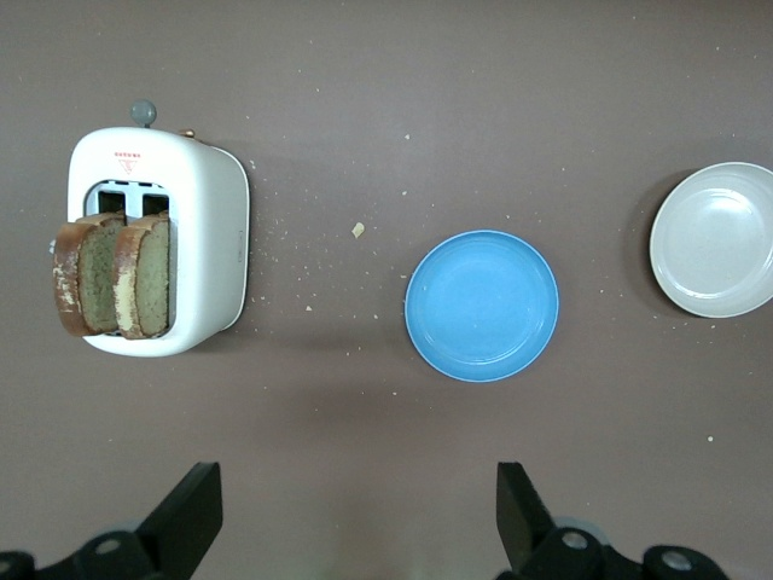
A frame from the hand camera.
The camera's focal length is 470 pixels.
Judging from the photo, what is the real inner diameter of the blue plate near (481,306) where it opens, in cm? 18.6 centimeters
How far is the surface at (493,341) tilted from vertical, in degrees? 89 degrees
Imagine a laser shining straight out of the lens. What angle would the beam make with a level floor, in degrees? 81 degrees
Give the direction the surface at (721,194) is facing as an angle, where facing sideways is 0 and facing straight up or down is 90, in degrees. 88 degrees
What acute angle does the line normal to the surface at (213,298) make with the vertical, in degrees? 88 degrees
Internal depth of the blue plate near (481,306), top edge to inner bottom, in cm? 1.5 centimeters
